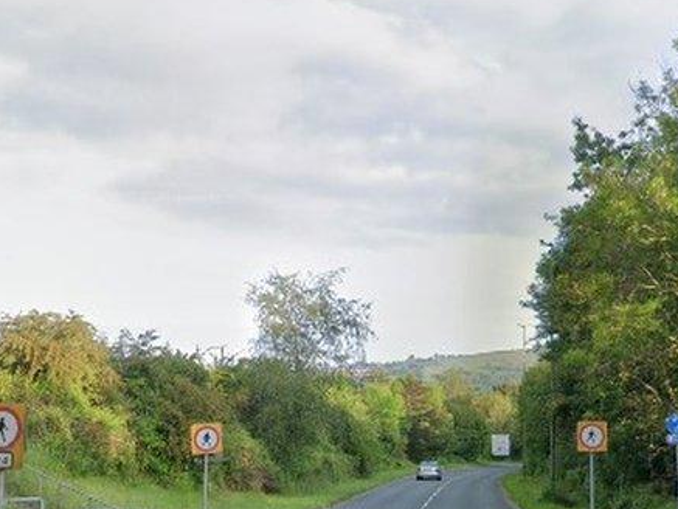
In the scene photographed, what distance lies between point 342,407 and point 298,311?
670 cm

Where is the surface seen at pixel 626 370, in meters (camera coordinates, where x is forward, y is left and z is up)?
(36.60, -8.35, -3.36)

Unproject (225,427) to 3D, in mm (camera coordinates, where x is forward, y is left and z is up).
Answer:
(51164, 4544, -6963)

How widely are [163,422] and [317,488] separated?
14.7m

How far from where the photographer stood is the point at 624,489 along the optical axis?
145 ft

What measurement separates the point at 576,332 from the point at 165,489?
52.6ft

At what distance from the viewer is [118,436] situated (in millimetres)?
42875

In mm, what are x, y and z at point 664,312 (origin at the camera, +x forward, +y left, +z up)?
(36315, -9413, -1681)

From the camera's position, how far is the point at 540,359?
56366 mm

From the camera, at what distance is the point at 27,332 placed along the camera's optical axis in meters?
42.2

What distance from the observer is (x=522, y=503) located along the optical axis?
176 feet

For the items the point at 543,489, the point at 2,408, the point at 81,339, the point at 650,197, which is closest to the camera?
the point at 2,408

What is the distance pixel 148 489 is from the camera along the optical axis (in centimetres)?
4457

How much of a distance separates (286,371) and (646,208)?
2973 cm

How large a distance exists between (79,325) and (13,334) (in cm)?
225

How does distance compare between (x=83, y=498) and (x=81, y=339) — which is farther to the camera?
(x=81, y=339)

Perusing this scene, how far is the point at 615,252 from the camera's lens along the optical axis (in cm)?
3524

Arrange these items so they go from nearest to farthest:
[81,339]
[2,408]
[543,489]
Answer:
[2,408] → [81,339] → [543,489]

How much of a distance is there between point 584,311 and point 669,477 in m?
8.21

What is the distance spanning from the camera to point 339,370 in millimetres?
75783

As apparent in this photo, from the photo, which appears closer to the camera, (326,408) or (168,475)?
(168,475)

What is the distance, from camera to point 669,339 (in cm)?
3560

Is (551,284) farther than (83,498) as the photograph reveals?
Yes
